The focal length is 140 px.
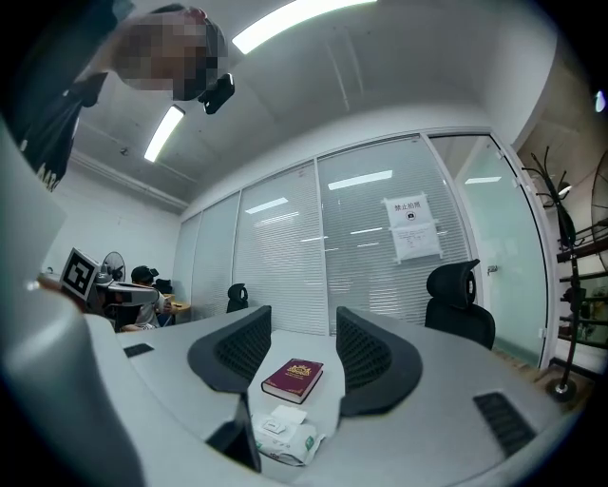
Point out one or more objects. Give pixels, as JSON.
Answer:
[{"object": "wet wipes pack", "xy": [283, 433]}]

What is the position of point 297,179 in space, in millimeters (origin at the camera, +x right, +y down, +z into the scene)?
(-70, -615, 1433)

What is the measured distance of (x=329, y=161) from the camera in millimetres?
1317

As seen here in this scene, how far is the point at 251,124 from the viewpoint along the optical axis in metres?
2.010

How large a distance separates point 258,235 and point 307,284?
737mm

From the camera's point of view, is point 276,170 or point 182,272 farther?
point 182,272

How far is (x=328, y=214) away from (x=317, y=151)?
76.8 cm

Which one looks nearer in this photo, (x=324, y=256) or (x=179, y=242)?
(x=324, y=256)

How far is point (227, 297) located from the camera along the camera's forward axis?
4.786ft

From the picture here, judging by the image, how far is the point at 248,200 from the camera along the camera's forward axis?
171.2cm

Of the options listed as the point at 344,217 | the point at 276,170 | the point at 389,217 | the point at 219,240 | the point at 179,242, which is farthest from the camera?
the point at 179,242

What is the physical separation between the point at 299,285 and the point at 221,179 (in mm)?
2324

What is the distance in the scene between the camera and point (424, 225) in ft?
2.697

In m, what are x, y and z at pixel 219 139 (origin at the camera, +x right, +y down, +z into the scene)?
(-1.619, -1.896, 2.199)

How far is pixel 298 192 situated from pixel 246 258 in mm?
874

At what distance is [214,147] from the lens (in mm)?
2349

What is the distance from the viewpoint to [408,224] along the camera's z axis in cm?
87.2

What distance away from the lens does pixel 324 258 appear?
1089 millimetres
